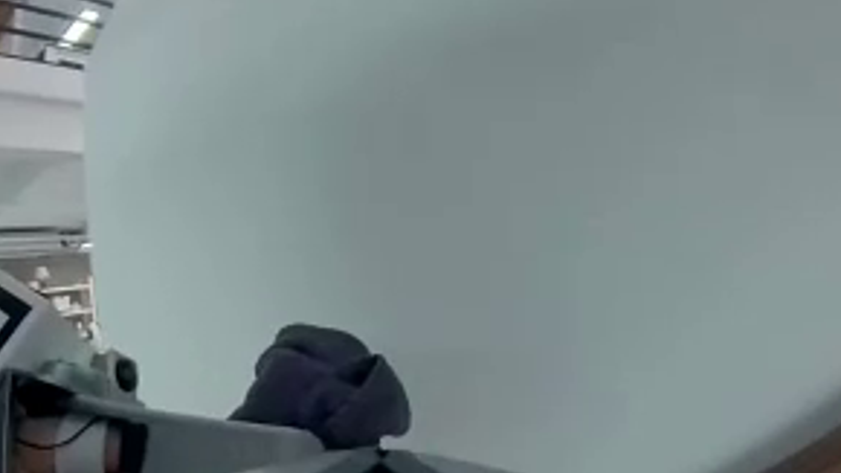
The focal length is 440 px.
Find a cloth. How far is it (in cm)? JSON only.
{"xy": [323, 384], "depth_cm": 17.6}
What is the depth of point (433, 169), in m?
0.374
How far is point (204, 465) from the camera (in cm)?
14.5
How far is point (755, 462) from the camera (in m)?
0.245
